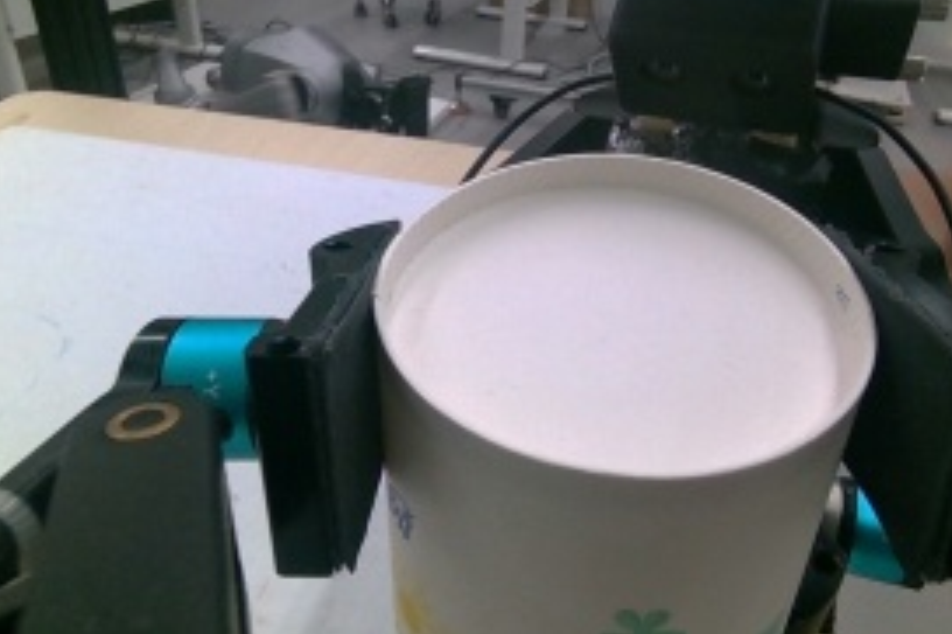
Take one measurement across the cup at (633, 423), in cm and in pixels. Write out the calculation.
True size ≈ 4.8 cm
Endpoints: (386, 423), (848, 423)
Size in pixels = 848 - 386 = 462 px
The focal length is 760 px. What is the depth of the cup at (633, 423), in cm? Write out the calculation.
Depth = focal length × true size / size in pixels = 760 × 4.8 / 462 = 7.9 cm
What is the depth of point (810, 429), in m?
0.075
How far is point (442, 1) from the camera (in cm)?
350.3
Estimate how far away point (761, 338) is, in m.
0.084
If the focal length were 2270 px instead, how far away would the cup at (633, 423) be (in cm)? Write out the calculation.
Depth = focal length × true size / size in pixels = 2270 × 4.8 / 462 = 23.6 cm
